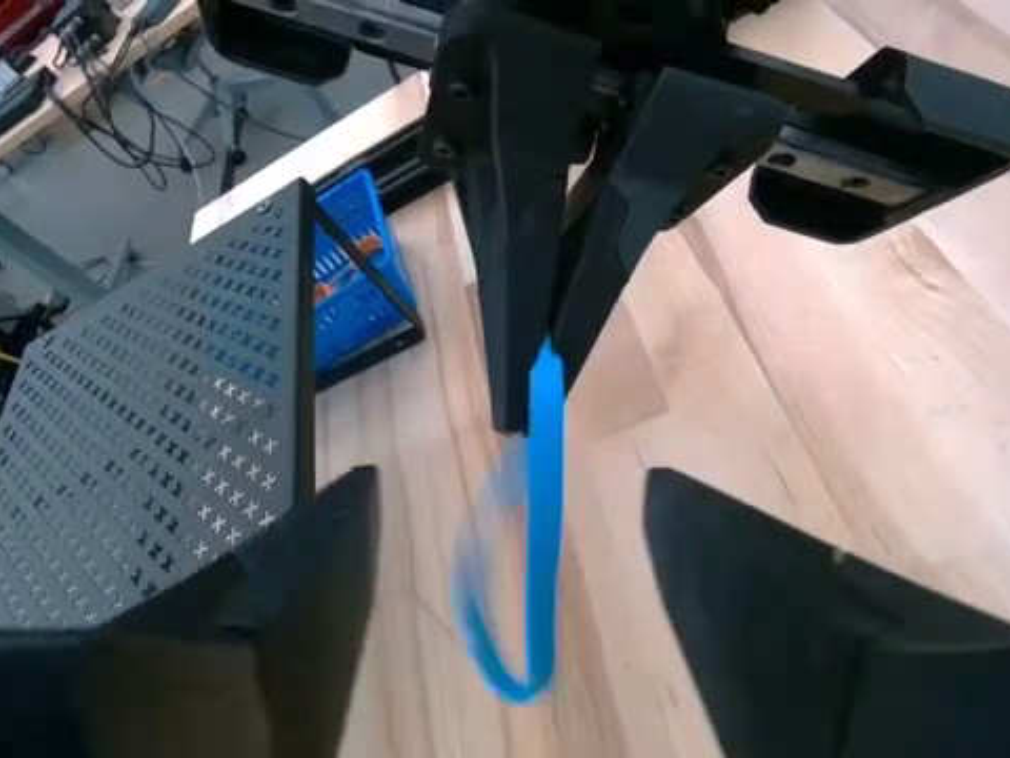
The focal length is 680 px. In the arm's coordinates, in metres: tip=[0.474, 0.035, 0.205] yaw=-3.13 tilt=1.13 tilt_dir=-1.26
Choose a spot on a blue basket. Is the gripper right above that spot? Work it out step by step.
Blue basket: pixel (358, 314)
Going straight down, the gripper lands at: (792, 749)
Gap right in the picture ≈ -0.179 m
Gap up in the picture ≈ 0.266 m
Picture right, in the arm's axes = (cos(yaw), sin(yaw)) = (cos(-3.13), sin(-3.13)) = (-1.000, -0.012)
Picture up, in the arm's axes = (-sin(yaw), cos(yaw)) = (0.012, -1.000)
Move = gap right * picture right + gap up * picture up = -0.179 * (-1.000, -0.012) + 0.266 * (0.012, -1.000) = (0.182, -0.264) m
Target = tip + move = (0.474, 0.035) + (0.182, -0.264) = (0.656, -0.229) m
Length of the move = sqrt(0.182^2 + (-0.264)^2) = 0.321 m
Lined up (within 0.02 m)? 0.321 >= 0.02, so no
